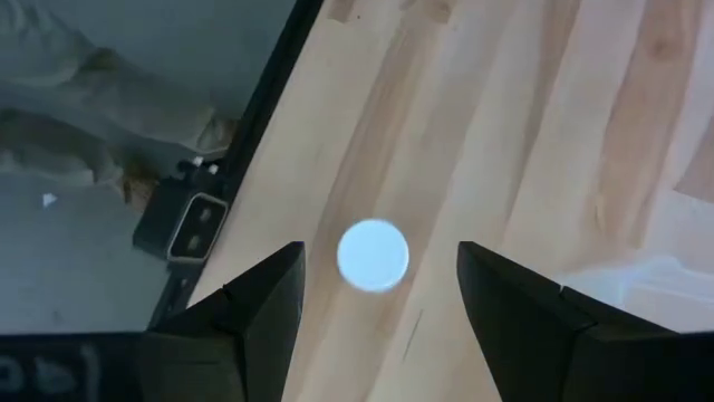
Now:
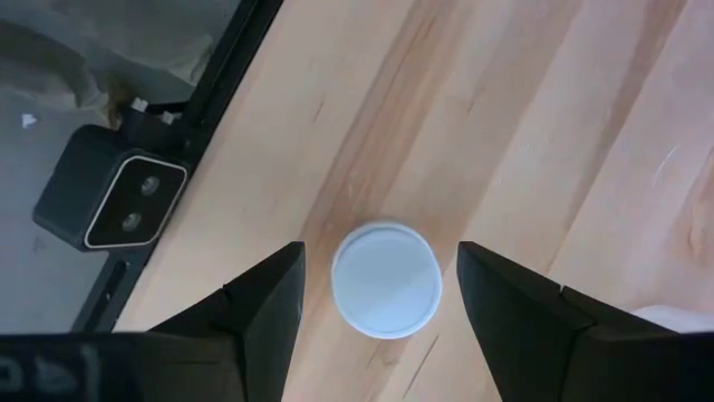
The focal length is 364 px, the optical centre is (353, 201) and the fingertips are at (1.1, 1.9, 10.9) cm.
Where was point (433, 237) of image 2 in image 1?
[409, 232]
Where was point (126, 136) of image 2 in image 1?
[190, 182]
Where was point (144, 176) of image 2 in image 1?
[202, 209]
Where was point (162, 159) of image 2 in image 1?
[212, 196]
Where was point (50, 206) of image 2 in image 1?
[144, 233]
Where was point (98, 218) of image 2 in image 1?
[176, 238]
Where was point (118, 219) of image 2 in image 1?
[187, 239]
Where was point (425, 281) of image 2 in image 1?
[399, 254]
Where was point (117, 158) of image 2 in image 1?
[187, 196]
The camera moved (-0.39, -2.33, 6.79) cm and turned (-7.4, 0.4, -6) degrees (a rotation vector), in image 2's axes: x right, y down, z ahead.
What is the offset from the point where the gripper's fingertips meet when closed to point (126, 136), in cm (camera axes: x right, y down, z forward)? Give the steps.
Same point in image 1: (190, 182)
Lens distortion: small
With the camera's turn undone = (190, 182) rotated by (7.4, -0.4, 6) degrees = (189, 117)
Disparity in x = 189 - 126 = 63 px
Pixels from centre = 189 - 353 = -164 px
Depth = (focal length * move right - pixels from centre * move ahead) / disparity = (364 * (-0.39) - (-164) * 6.79) / 63 = (-141.96 - (-1113.56)) / 63 = 971.6 / 63 = 15.4 cm
Right of the camera = (x - centre x) * depth / focal length = (126 - 353) * 15.4 / 364 = -9.6 cm
Down from the camera = (y - centre y) * depth / focal length = (136 - 201) * 15.4 / 364 = -2.8 cm
Offset = (right, down, depth) - fingertips = (-9.6, -2.8, 15.4) - (1.1, 1.9, 10.9) = (-10.7, -4.7, 4.5) cm
Would closing now pinch that exact spot? no
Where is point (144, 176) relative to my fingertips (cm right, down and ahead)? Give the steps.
Same point in image 1: (202, 209)
Lens distortion: small
With the camera's turn undone = (202, 209) rotated by (7.4, -0.4, 6) degrees = (200, 146)
Disparity in x = 200 - 144 = 56 px
Pixels from centre = 200 - 353 = -153 px
Depth = (focal length * move right - pixels from centre * move ahead) / disparity = (364 * (-0.39) - (-153) * 6.79) / 56 = (-141.96 - (-1038.87)) / 56 = 896.91 / 56 = 16.0 cm
Right of the camera = (x - centre x) * depth / focal length = (144 - 353) * 16.0 / 364 = -9.2 cm
Down from the camera = (y - centre y) * depth / focal length = (176 - 201) * 16.0 / 364 = -1.1 cm
Offset = (right, down, depth) - fingertips = (-9.2, -1.1, 16.0) - (1.1, 1.9, 10.9) = (-10.3, -3.0, 5.1) cm
Would closing now pinch that exact spot? no
